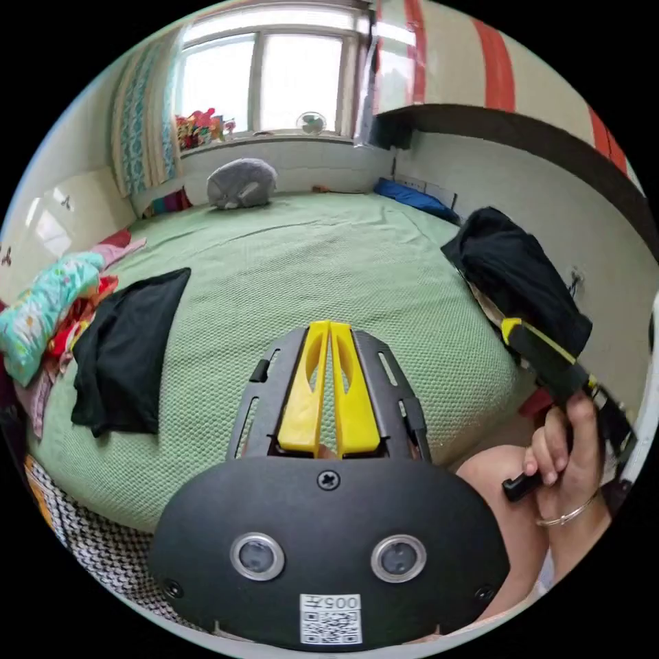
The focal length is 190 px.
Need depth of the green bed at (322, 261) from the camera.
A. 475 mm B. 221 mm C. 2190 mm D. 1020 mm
A
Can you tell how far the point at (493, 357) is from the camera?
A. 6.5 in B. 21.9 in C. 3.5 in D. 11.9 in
D
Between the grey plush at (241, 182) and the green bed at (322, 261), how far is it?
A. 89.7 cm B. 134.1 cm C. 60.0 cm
A
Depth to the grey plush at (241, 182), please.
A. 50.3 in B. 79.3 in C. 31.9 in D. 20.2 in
C
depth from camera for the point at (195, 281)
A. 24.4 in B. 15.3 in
B
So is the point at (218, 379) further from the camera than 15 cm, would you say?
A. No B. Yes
B
